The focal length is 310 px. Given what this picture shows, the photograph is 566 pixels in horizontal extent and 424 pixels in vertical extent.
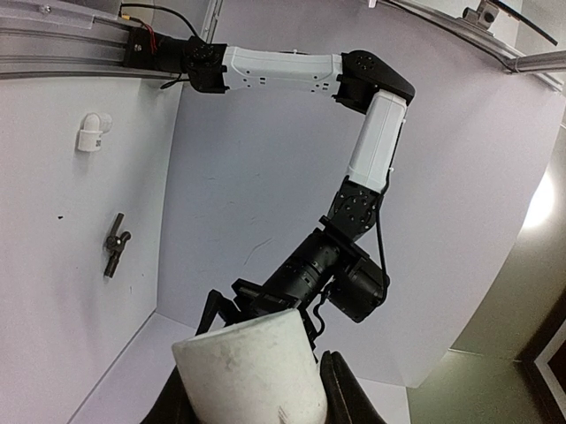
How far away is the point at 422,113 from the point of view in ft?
2.068

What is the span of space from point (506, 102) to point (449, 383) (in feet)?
4.395

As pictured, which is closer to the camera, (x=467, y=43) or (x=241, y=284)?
(x=241, y=284)

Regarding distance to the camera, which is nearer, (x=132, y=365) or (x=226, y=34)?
(x=226, y=34)

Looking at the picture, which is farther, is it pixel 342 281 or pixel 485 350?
pixel 485 350

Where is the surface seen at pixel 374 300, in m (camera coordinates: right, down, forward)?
(0.121, 0.109, 0.353)

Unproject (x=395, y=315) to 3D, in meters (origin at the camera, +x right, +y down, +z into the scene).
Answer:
(0.343, 0.296, 0.798)

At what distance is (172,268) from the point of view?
83.7cm

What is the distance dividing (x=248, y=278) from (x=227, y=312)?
1.680 ft

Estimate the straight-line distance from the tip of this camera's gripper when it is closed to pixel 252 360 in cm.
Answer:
3.0

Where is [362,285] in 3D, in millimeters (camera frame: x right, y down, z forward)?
(104, 89, 355)

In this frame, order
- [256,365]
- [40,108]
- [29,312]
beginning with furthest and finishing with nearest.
[29,312] > [40,108] > [256,365]

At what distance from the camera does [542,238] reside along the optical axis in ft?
3.316

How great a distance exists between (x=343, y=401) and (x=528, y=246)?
1460mm

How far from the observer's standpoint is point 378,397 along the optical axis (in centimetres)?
84.3

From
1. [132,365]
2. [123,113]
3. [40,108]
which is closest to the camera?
[40,108]

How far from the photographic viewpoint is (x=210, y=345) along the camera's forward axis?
0.070 m

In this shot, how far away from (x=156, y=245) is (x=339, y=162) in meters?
0.564

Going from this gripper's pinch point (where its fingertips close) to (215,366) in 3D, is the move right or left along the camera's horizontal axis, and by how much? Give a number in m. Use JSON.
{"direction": "left", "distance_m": 0.017}

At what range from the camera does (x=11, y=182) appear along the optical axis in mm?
302

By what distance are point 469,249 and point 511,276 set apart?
69.9 centimetres

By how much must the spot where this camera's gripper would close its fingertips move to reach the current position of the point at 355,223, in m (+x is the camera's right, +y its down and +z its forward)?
(0.099, -0.037, 0.287)

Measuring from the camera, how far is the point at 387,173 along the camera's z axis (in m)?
0.409

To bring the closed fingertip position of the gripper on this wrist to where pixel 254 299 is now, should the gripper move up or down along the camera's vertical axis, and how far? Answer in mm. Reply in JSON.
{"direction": "down", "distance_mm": 43}

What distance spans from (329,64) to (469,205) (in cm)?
52.5

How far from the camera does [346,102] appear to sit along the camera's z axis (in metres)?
0.462

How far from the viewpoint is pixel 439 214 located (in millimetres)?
696
